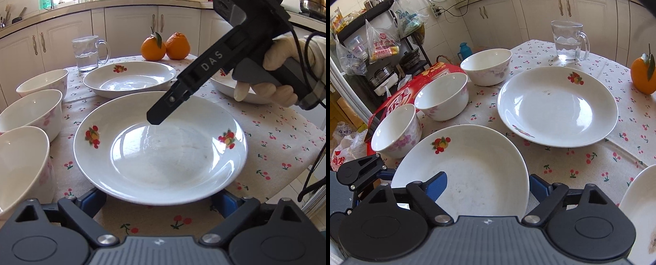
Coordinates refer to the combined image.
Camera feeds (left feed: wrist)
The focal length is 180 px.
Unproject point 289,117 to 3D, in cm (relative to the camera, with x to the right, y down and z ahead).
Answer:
(24.5, -3.4, 28.3)

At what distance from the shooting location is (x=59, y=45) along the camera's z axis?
3.030 ft

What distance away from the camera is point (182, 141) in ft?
0.676

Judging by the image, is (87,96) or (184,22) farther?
(184,22)

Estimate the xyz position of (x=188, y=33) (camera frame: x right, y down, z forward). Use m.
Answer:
(0.209, -0.797, 1.268)

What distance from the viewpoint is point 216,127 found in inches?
8.15

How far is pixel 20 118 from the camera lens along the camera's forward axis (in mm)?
203

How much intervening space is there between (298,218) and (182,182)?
0.356 ft

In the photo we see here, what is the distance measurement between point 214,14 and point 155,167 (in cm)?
134.6

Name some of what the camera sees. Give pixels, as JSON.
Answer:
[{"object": "counter", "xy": [70, 4]}]

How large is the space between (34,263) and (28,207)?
4.5cm

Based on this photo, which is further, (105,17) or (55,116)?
(105,17)

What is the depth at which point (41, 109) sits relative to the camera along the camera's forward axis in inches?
8.89

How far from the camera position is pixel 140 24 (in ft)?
3.558

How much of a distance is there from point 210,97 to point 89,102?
220 millimetres

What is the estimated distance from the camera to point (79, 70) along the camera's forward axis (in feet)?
1.464

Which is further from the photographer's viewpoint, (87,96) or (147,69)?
(147,69)

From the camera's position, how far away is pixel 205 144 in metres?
0.199
